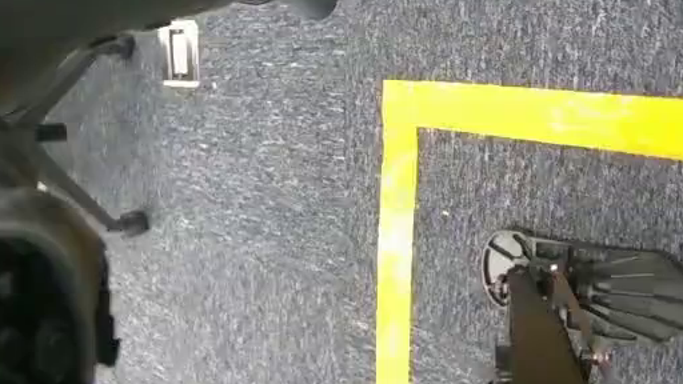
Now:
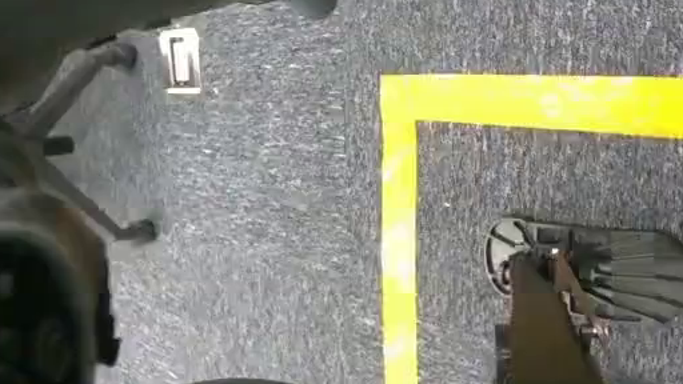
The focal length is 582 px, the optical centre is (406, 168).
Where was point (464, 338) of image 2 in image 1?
[458, 346]
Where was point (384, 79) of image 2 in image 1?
[387, 84]
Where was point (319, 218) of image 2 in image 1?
[315, 219]
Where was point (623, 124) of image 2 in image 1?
[627, 143]
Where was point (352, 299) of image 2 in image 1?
[346, 301]
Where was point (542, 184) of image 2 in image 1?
[543, 198]
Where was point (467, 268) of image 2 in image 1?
[463, 277]
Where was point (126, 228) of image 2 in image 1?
[118, 219]
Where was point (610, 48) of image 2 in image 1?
[618, 66]
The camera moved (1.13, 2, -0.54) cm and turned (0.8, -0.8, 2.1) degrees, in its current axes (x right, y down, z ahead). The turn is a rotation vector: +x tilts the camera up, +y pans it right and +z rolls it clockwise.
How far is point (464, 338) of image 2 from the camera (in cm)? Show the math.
In image 1: (458, 346)
Lens distortion: small
Corrected for the turn = (458, 346) rotated by (-0.8, 0.8, -2.1) degrees = (473, 353)
Disparity in y = 353 - 338 = 15 px
Pixels from centre = 353 - 168 = 185 px
Depth = (focal length · move down - pixels from centre · move ahead) / disparity = (582 · 2 - 185 · (-0.54)) / 15 = (1164 - (-99.9)) / 15 = 1263.9 / 15 = 84.3 cm
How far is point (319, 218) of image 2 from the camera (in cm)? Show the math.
In image 1: (315, 219)
Lens distortion: small
Corrected for the turn = (315, 219) rotated by (-0.8, 0.8, -2.1) degrees = (325, 230)
Disparity in y = 230 - 218 = 12 px
Pixels from centre = 230 - 168 = 62 px
Depth = (focal length · move down - pixels from centre · move ahead) / disparity = (582 · 2 - 62 · (-0.54)) / 12 = (1164 - (-33.48)) / 12 = 1197.48 / 12 = 99.8 cm
